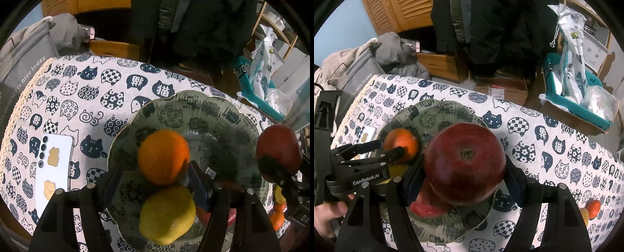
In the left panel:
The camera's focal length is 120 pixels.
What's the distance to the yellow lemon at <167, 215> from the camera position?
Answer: 0.095 metres from the camera.
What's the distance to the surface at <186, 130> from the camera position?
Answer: 0.192 metres from the camera.
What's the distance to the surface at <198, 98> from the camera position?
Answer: 0.193 metres from the camera.
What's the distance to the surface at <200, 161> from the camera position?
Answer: 0.176 metres from the camera.
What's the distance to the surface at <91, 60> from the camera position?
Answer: 0.196 metres from the camera.
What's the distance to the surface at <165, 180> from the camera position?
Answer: 0.117 metres from the camera.
